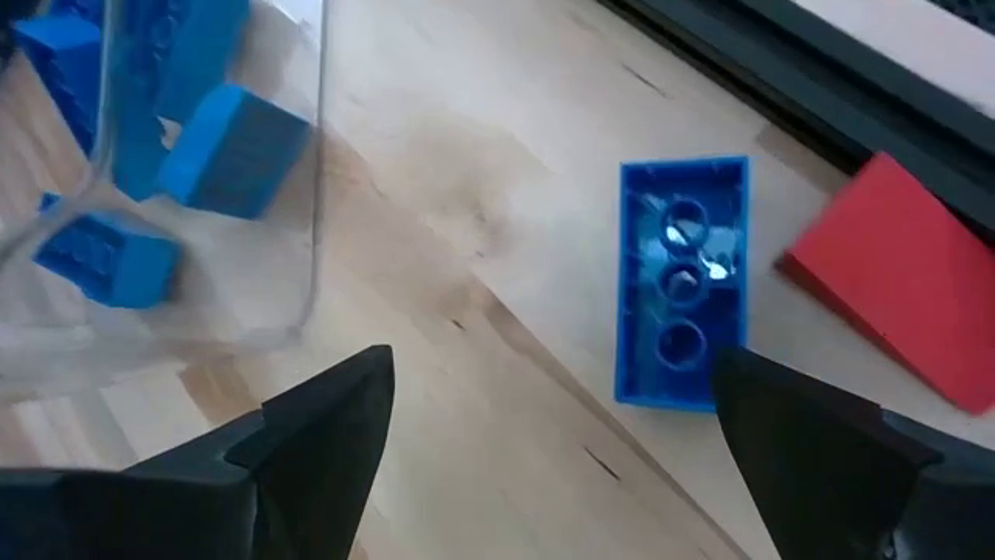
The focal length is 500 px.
With a depth crop keeping only points closer than some threshold, which of the blue block near [686, 196] or the blue brick near [109, 254] could be kept while the other is removed?
the blue block
If the blue block near [686, 196] is struck on the side facing toward the red block near [890, 262], which way does it get knocked from the camera's view, right or left?
left
If you cropped inward from the right edge of this photo, which would be cut off first, the blue block near [686, 196] or the red block near [890, 262]?
the red block
Which sideways direction, right or left, would not bring the gripper nearer to the blue brick near [109, 254] as the camera sees it?
right
